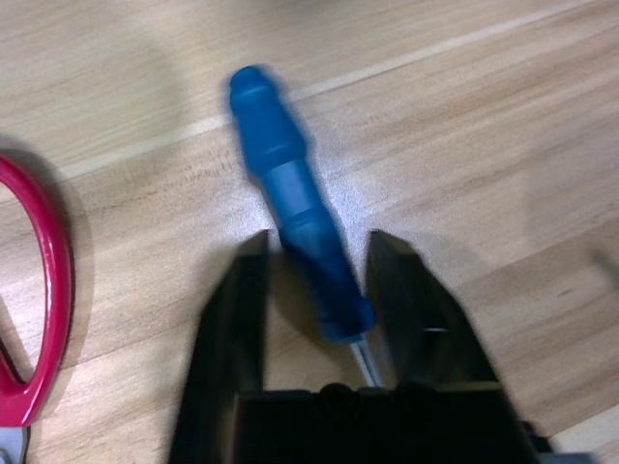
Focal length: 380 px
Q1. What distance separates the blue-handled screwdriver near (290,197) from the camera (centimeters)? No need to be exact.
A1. The depth is 13cm.

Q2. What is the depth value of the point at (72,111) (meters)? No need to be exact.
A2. About 0.14m from the camera.

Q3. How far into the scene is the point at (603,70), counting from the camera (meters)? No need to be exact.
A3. Around 0.15m.

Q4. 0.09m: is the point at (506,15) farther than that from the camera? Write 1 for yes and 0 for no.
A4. 1

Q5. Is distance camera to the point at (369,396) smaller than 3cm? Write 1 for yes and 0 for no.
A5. 0

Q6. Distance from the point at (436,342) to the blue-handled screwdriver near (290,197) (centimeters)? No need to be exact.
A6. Around 6cm.

